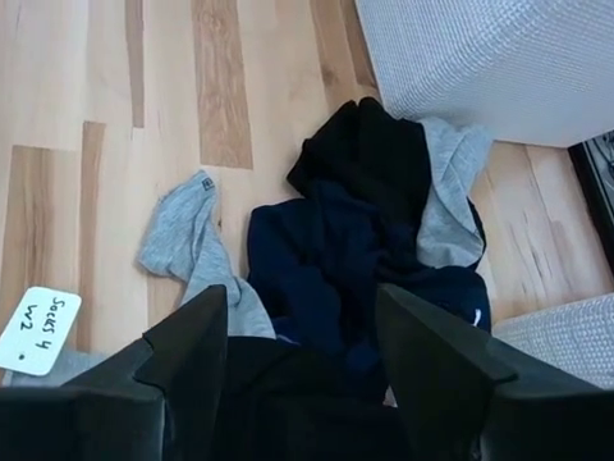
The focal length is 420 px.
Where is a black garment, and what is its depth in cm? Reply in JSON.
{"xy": [289, 415], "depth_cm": 23.2}
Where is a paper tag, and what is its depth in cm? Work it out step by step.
Position in the image: (26, 351)
Edge pixels: (16, 370), (56, 290)
Apparent size = sqrt((56 - 16)**2 + (370 - 290)**2) = 89 px
Real size ~ 4.9 cm
Distance = focal length * real size / apparent size = 420 * 4.9 / 89 = 23.1 cm
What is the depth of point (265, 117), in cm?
37.2
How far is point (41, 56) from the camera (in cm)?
30.3
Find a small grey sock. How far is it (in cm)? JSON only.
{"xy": [184, 255], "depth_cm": 29.0}
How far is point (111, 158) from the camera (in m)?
0.30
